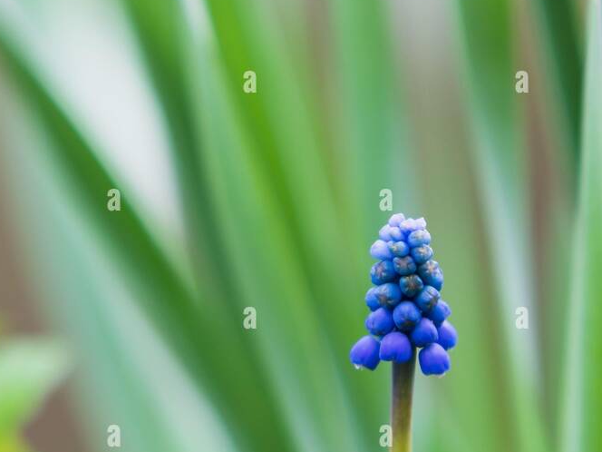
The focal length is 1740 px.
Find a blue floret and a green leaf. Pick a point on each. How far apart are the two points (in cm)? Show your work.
Blue floret: pixel (405, 301), depth ≈ 26.8 cm
Green leaf: pixel (595, 228), depth ≈ 30.6 cm
Offset in the image plane ≈ 3.4 cm
Depth offset = 30.6 - 26.8 = 3.8 cm
Distance = √(offset in the image plane² + depth offset²) = √(3.4² + 3.8²) = 5.1 cm
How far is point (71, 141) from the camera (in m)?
0.338
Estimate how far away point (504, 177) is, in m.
0.378
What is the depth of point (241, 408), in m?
0.366
